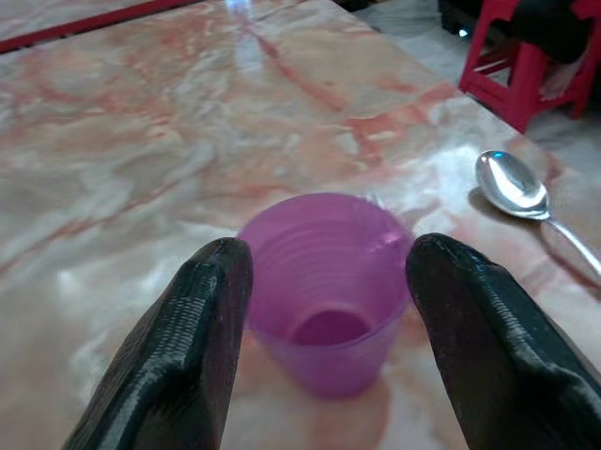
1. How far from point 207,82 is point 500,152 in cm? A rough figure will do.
~35 cm
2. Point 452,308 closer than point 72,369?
Yes
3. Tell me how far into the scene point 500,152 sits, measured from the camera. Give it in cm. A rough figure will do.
Looks like 27 cm.
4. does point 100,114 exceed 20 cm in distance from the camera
Yes
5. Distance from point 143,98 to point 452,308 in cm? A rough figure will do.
They're about 48 cm apart.
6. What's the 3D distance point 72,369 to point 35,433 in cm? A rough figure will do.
Estimated: 3 cm.
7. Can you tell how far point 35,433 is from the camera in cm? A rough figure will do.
That's 21 cm.
